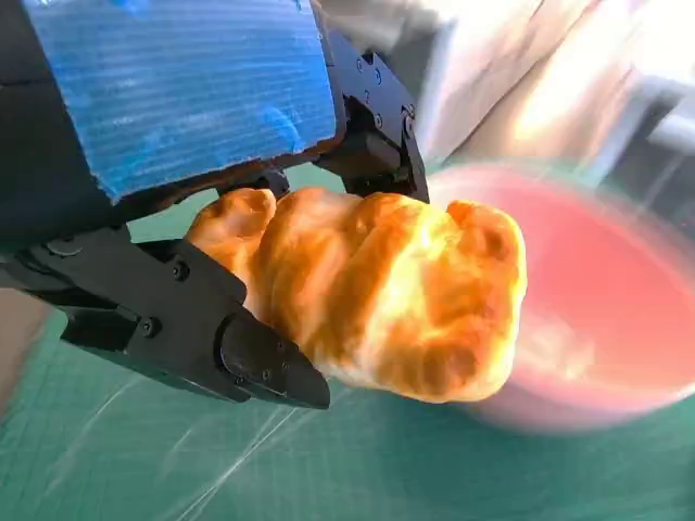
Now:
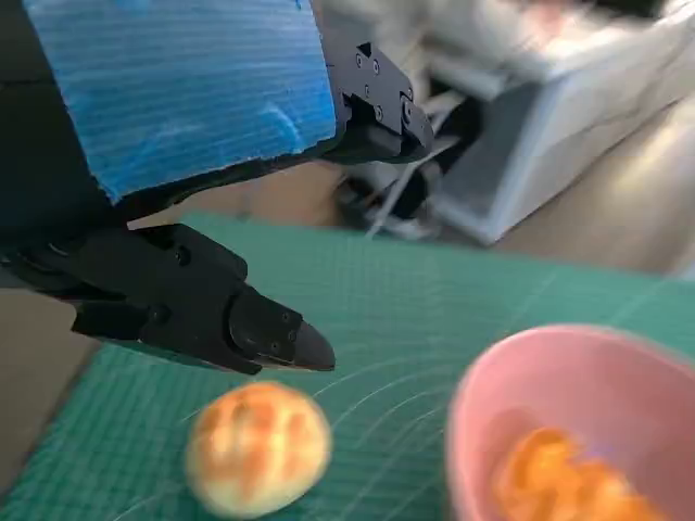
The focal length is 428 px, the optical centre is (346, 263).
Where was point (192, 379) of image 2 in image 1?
hidden
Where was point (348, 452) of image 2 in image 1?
hidden
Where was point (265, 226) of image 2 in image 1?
hidden
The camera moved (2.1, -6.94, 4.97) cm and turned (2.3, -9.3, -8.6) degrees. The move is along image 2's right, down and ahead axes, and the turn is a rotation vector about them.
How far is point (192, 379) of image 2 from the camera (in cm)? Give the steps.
Match in image 1: hidden, so can't triangulate
Estimated depth ≈ 29.9 cm
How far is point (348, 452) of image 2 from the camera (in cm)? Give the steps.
Match in image 1: hidden, so can't triangulate
Estimated depth ≈ 27.8 cm
